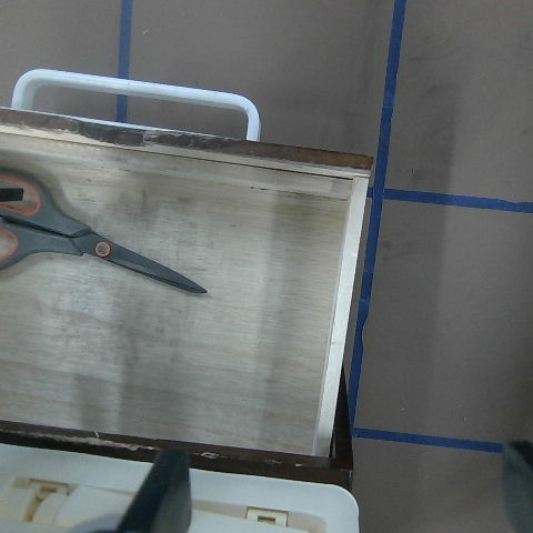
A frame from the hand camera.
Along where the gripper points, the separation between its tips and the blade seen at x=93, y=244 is 9 inches.
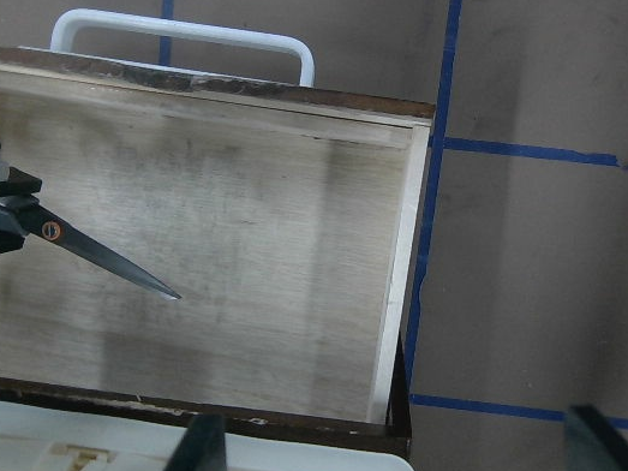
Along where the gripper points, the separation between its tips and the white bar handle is 8 inches.
